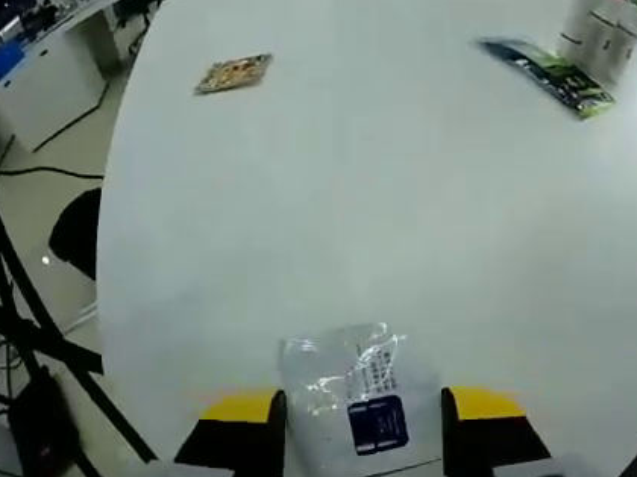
(1) Depth to the blue label at pixel (357,411), please. [centimeters]
Solution: 11.0
(2) What's the as-the-crow-flies distance from the blue label at pixel (357,411) to the dark green sachet at pixel (549,74), in centimeters?
Solution: 34.1
(3) How far away does the dark green sachet at pixel (549,74) sit from the point where this was shot, in centimeters?
Solution: 23.0
(4) need distance the small flat brown packet at pixel (234,73) to the white table at pixel (436,211)
[centimeters]
Solution: 22.5
(5) Can you tell how far the small flat brown packet at pixel (234,73) is from the camera, in centimeters?
Solution: 26.3
(6) Is distance camera to the point at (119,144) smaller than 47 cm?
Solution: Yep
(7) Which one is closer to the lens, the point at (449,400) or the white table at pixel (436,211), in this image?
Solution: point at (449,400)
